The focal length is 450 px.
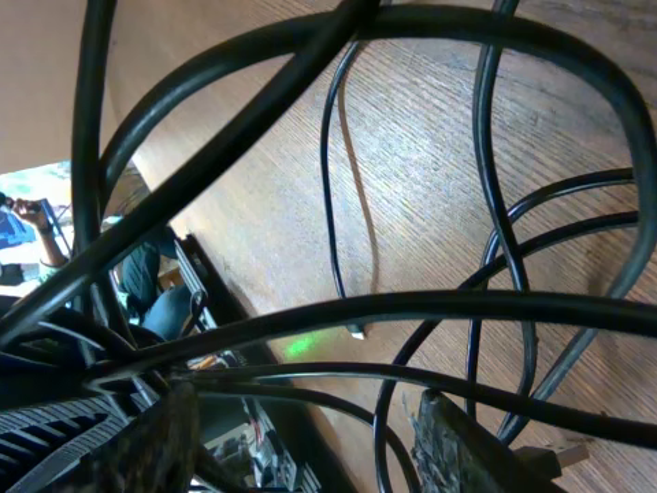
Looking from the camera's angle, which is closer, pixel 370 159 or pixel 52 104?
pixel 370 159

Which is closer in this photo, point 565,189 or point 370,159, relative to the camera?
point 565,189

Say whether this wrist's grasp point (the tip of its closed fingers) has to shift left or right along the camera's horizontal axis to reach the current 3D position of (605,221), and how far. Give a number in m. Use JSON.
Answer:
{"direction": "right", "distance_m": 0.076}

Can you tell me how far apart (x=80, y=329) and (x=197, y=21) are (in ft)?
0.93

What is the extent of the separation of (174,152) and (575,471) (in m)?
0.46

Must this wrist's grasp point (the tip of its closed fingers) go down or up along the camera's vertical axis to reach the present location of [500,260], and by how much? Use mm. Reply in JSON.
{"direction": "up", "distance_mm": 30}

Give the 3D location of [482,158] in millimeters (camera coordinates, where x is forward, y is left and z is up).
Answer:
(138, -47, 27)

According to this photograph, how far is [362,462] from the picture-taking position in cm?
31.1

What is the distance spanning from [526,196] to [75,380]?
0.13 metres

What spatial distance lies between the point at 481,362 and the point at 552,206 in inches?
2.90

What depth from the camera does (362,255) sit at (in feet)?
0.74

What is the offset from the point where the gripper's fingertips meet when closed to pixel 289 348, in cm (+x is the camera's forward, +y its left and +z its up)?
(27.0, 2.8, -4.9)

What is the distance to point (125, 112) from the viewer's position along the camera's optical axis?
67.0 centimetres

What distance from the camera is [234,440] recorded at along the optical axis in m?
0.40

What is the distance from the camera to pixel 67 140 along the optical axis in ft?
2.35

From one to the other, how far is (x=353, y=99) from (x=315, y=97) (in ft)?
0.10

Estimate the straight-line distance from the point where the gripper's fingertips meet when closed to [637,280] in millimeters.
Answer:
88

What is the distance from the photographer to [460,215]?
0.16 metres

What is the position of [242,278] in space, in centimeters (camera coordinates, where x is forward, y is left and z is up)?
(41.1, 8.0, -3.0)

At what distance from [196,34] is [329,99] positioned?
0.17 meters

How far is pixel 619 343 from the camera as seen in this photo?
0.415 ft

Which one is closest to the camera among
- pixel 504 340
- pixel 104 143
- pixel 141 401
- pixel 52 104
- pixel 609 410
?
pixel 141 401

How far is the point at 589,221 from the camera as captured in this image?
12.1 cm

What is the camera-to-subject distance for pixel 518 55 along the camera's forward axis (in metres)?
0.12

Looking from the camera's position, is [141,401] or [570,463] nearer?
[141,401]

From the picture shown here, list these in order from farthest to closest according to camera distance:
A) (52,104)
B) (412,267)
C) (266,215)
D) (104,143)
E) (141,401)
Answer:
1. (104,143)
2. (52,104)
3. (266,215)
4. (412,267)
5. (141,401)

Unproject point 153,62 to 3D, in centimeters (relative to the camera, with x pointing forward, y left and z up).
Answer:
(44.0, 17.7, 18.6)
